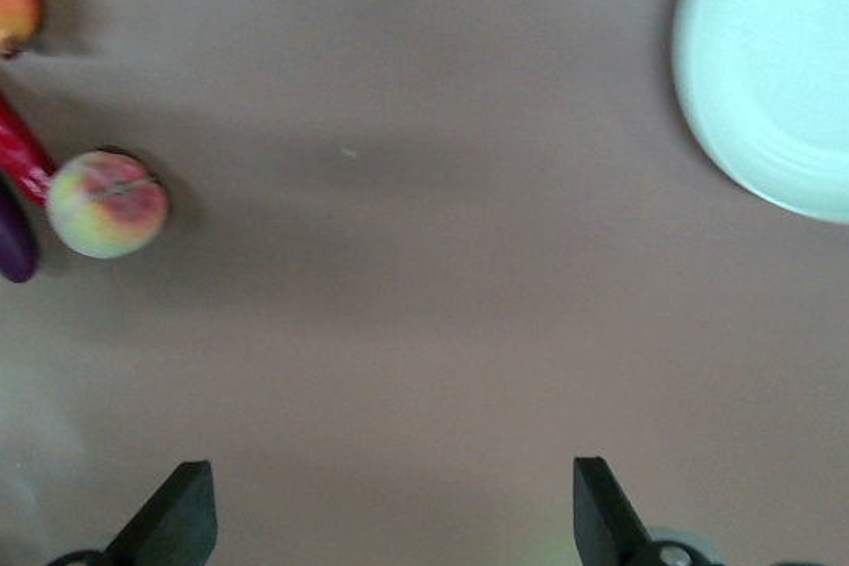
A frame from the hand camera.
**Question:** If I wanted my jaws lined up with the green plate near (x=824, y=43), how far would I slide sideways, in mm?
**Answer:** right 232 mm

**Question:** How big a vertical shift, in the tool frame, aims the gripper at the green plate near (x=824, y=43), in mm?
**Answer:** up 153 mm

